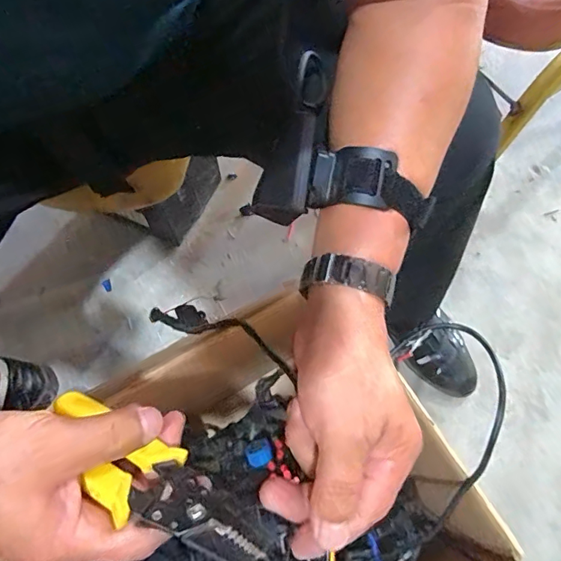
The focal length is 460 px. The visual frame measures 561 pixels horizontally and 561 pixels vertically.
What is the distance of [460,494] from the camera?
42.8cm

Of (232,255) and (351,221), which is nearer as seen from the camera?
(351,221)

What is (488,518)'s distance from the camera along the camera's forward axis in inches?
16.21

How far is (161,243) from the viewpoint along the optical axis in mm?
820

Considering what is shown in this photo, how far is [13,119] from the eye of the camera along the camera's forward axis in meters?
0.411

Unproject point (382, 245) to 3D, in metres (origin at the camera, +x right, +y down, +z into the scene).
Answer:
(0.061, -0.021, 0.269)

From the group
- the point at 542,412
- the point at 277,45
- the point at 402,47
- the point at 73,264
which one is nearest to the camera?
the point at 402,47

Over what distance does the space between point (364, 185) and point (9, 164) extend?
12.63 inches

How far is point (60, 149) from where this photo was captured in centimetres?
43.5

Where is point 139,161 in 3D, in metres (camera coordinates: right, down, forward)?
(-0.137, -0.118, 0.458)

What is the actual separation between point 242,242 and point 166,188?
261mm

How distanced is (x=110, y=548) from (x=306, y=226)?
638 mm

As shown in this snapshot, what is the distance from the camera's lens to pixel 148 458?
11.45 inches

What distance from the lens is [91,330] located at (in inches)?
30.27

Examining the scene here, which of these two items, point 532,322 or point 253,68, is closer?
point 253,68

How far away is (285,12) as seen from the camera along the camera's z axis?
1.247ft

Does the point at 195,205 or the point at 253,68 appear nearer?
the point at 253,68

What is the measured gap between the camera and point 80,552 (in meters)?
0.251

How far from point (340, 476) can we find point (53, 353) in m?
0.624

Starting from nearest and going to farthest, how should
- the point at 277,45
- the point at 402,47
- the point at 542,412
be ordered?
1. the point at 402,47
2. the point at 277,45
3. the point at 542,412

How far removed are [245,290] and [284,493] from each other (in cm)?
52.3

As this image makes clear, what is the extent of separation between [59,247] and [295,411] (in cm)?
65.2

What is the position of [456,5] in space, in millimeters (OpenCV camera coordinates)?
(104, -162, 254)
